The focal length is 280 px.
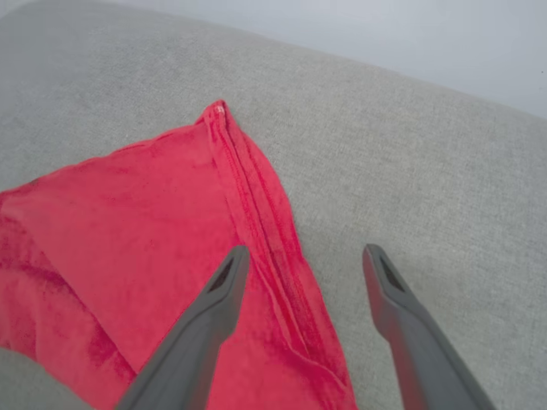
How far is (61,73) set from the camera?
370 mm

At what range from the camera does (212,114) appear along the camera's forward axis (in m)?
0.29

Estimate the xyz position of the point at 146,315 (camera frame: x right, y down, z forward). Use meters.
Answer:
(-0.092, 0.080, 0.206)

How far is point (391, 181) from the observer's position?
243 millimetres

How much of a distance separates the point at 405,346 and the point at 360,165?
0.21 metres

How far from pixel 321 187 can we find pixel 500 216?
0.502 feet

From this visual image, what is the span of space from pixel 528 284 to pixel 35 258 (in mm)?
393

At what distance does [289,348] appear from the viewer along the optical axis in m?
0.19

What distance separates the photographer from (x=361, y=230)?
8.87 inches

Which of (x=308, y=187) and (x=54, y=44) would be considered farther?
(x=54, y=44)

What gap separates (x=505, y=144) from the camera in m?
0.26

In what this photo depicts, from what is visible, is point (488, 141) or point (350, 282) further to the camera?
point (488, 141)

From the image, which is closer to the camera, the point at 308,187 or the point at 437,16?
the point at 308,187

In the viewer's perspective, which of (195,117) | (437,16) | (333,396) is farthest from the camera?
(437,16)

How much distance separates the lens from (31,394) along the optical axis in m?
0.22

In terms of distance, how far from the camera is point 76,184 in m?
0.28

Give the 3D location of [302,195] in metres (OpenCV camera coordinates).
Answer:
(0.026, -0.009, 0.247)

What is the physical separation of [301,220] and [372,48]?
371 millimetres

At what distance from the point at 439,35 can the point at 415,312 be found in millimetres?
468

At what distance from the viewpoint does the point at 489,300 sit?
0.622 ft

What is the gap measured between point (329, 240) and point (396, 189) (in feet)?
0.25

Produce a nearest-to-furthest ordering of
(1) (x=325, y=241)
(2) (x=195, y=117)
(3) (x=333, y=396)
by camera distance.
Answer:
(3) (x=333, y=396), (1) (x=325, y=241), (2) (x=195, y=117)

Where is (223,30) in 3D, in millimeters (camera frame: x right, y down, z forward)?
(-63, -223, 383)
